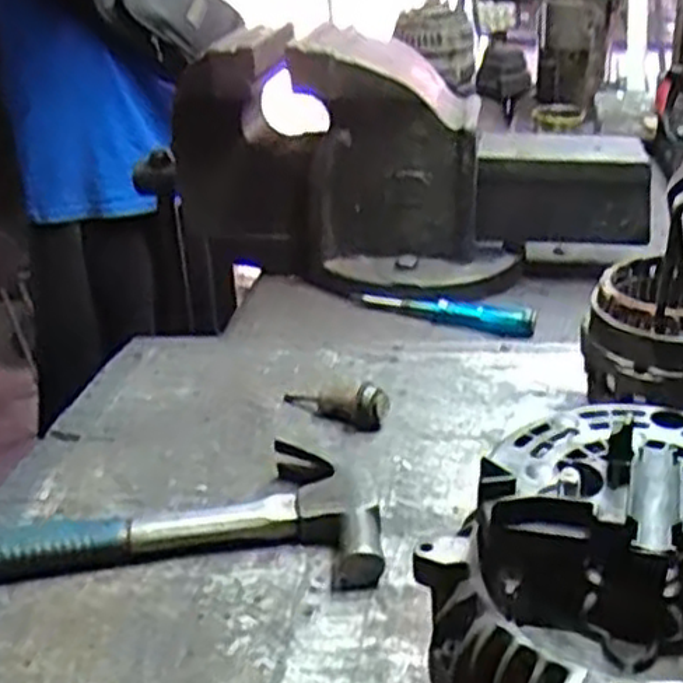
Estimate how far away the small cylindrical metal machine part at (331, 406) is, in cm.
72.5
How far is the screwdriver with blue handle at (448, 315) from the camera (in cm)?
94.6
